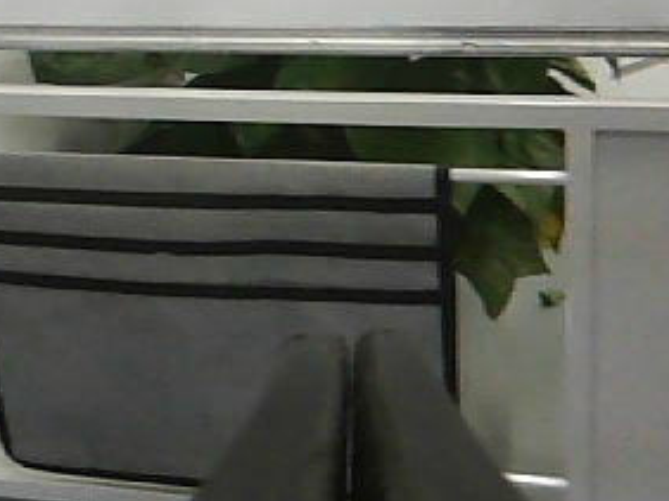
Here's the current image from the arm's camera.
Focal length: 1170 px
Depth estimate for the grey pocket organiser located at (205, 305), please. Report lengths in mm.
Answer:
952 millimetres
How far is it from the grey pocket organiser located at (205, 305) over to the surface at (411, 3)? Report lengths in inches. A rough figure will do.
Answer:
12 inches
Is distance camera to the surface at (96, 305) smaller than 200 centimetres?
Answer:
yes
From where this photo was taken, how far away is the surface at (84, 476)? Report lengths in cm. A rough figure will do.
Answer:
106 centimetres
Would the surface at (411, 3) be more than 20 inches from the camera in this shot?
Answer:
yes
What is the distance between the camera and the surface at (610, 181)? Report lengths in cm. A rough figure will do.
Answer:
82 centimetres
